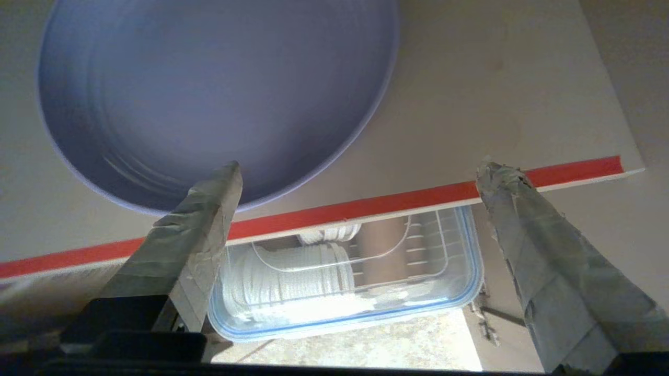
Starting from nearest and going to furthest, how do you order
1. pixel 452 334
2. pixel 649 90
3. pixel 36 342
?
pixel 649 90, pixel 36 342, pixel 452 334

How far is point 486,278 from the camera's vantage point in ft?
1.424

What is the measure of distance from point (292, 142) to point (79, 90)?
0.137 metres

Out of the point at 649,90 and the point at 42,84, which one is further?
the point at 42,84

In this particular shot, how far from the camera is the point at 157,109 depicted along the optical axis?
0.698 ft

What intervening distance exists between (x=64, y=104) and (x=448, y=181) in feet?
0.740

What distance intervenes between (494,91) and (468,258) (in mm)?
210

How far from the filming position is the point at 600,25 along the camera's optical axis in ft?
0.577

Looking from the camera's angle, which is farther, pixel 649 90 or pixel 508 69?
pixel 508 69

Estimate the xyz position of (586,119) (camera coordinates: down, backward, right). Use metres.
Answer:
(-0.039, -0.182, 0.137)

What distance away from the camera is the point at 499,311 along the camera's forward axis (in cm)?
40.4

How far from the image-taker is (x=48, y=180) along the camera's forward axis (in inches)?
8.40

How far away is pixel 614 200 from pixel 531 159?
59 millimetres

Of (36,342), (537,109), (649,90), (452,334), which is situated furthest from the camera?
(452,334)

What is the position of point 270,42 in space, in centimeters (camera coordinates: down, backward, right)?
(-9.9, -22.1, -4.3)

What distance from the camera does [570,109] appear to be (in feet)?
0.604

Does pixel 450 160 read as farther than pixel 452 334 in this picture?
No

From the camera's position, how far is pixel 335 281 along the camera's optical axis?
38.0 cm

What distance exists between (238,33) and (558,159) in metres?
0.210

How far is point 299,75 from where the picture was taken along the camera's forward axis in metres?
0.211

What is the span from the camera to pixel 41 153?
0.219m

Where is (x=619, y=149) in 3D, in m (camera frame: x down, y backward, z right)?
(-0.022, -0.173, 0.148)

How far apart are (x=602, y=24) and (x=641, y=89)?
4.3cm
